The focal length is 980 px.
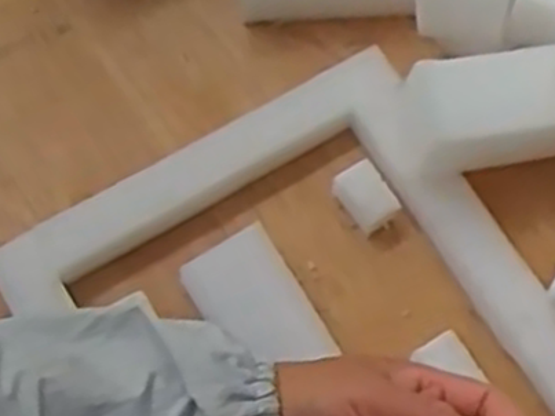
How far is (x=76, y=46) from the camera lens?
1.992ft

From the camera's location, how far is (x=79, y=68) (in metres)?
0.606

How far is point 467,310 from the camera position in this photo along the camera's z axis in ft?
1.819

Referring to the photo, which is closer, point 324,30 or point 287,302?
point 287,302

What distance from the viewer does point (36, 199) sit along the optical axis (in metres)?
0.579

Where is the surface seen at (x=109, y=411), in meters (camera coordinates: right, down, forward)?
(-0.077, 0.093, 0.450)

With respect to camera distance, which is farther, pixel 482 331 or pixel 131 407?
pixel 482 331

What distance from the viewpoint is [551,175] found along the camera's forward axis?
1.892 ft

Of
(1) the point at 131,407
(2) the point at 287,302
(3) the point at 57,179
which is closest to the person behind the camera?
(1) the point at 131,407

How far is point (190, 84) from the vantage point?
24.30 inches

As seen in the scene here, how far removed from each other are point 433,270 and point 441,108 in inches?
3.83

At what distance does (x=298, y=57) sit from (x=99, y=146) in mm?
137

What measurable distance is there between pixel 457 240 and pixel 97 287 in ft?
0.671

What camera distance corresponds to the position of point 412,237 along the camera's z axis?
572 mm

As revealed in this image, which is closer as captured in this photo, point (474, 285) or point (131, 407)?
point (131, 407)

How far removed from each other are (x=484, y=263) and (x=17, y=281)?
0.258m

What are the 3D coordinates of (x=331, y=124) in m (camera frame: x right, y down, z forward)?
(0.032, -0.049, 0.580)

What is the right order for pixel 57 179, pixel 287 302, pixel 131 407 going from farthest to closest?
1. pixel 57 179
2. pixel 287 302
3. pixel 131 407

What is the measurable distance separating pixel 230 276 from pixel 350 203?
0.084 m

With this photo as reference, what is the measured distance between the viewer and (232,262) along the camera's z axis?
0.535 m

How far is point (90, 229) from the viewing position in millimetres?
549

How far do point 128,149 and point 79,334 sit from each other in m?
0.151

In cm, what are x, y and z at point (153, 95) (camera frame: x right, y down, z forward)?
(-7.8, -7.0, 61.4)
